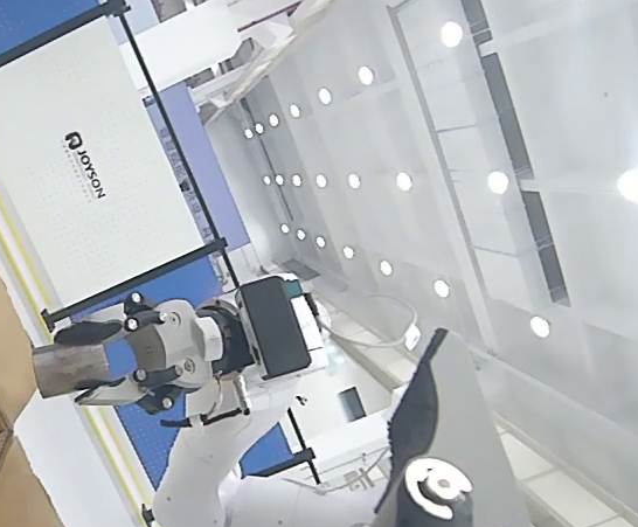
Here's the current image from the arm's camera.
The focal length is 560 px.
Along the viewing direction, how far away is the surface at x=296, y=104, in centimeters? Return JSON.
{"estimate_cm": 762.3}
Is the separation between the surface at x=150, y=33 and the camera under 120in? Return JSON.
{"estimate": false}
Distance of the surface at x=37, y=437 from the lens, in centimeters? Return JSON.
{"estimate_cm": 232.9}
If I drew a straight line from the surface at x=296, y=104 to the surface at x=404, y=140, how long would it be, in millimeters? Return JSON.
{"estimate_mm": 1545}
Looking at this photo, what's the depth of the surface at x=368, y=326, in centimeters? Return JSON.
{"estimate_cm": 779.9}
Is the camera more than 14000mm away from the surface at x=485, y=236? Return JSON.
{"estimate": false}
